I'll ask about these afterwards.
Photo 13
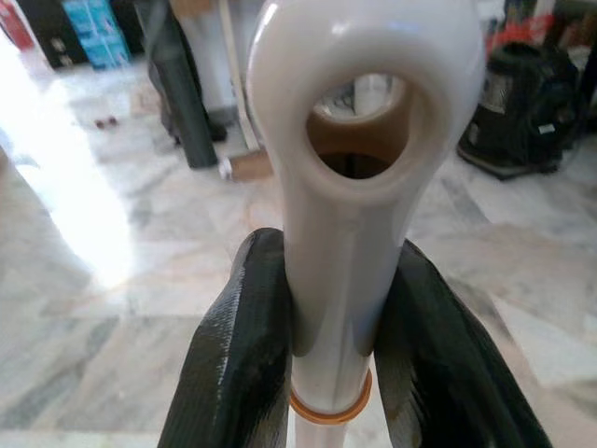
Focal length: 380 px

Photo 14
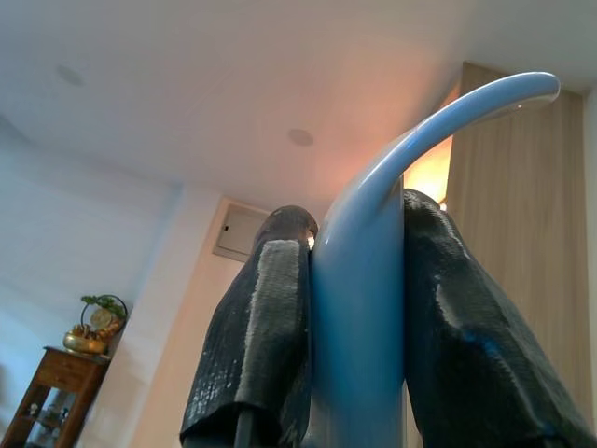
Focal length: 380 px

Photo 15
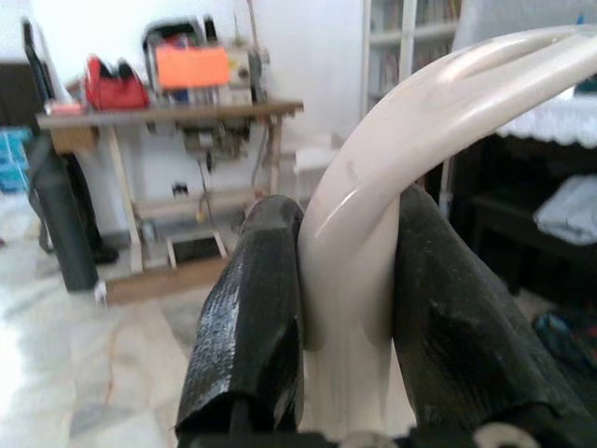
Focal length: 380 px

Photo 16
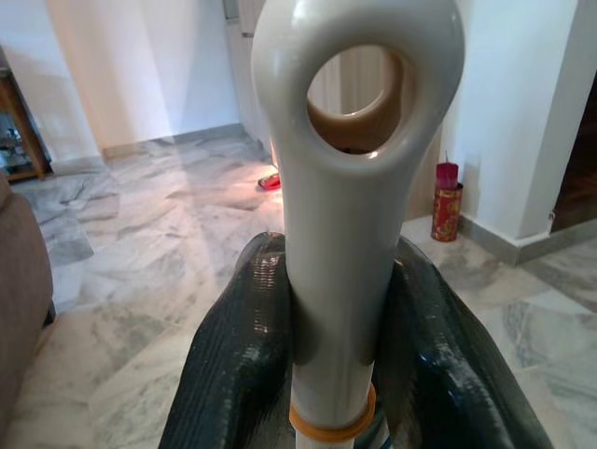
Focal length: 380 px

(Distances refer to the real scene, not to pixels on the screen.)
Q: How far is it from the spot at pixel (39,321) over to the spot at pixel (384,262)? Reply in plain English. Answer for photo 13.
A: Around 129.8 centimeters.
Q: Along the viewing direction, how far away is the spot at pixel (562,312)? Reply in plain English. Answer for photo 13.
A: The depth is 95.4 centimeters.
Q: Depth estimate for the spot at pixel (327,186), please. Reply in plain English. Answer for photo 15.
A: Approximately 6.8 centimeters.
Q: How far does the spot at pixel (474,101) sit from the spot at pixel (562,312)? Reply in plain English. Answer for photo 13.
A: The distance is about 110.9 centimeters.
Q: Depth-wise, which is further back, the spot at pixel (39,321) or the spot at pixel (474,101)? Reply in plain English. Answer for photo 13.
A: The spot at pixel (39,321) is the more distant one.
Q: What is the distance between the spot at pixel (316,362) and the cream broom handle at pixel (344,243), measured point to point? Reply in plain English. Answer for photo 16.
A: About 3.2 centimeters apart.
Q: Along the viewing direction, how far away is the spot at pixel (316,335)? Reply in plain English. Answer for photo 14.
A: Approximately 7.3 centimeters.
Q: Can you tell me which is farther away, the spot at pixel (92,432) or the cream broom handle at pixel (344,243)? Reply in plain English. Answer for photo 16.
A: The spot at pixel (92,432).
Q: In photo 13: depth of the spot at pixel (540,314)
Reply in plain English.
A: 95.4 centimeters or so.
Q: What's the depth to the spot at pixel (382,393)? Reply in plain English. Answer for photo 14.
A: 7.2 centimeters or so.
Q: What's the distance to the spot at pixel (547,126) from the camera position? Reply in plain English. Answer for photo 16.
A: Estimated at 110.2 centimeters.
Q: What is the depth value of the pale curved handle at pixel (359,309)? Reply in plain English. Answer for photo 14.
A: 7.1 centimeters or so.
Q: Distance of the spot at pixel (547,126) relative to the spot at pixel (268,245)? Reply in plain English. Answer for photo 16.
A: My estimate is 127.5 centimeters.
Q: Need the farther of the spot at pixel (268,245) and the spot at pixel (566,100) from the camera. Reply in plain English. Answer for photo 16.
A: The spot at pixel (566,100) is the more distant one.
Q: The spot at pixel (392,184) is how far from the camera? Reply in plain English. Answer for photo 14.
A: Roughly 7.4 centimeters from the viewpoint.
